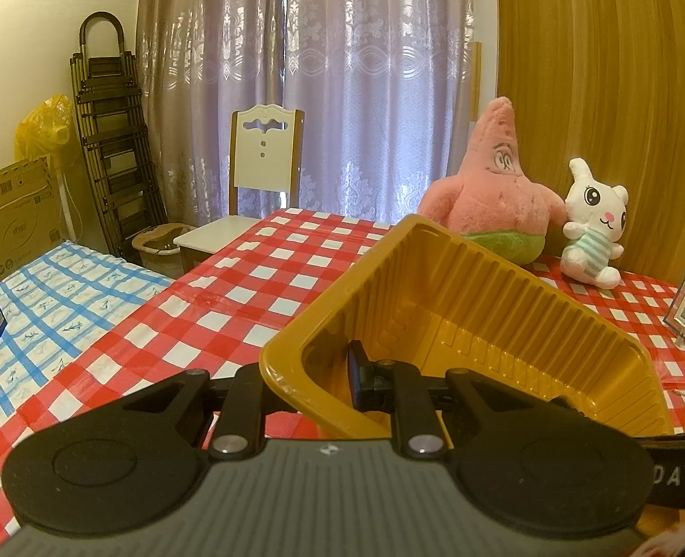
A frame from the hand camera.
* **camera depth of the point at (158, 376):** 24 cm
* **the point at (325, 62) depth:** 121 cm
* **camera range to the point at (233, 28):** 120 cm
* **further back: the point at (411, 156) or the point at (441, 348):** The point at (411, 156)
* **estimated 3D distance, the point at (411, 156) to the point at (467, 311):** 117 cm
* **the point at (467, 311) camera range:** 26 cm
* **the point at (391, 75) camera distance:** 117 cm
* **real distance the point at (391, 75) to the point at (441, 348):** 128 cm
